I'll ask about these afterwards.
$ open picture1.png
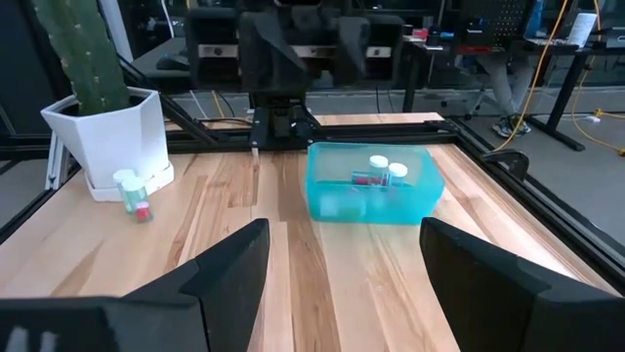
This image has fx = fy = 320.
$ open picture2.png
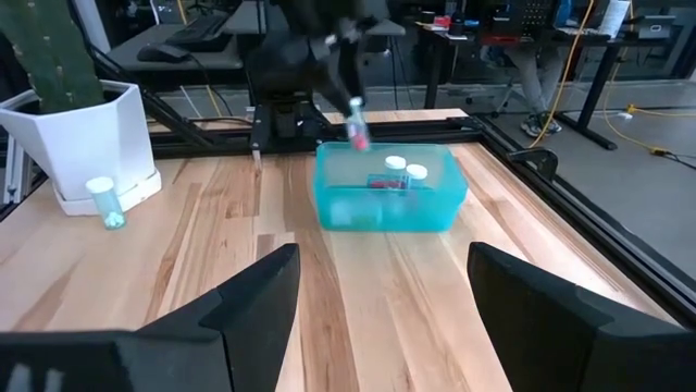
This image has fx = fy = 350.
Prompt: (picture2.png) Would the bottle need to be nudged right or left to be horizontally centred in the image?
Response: right

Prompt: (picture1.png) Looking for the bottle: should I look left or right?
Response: left

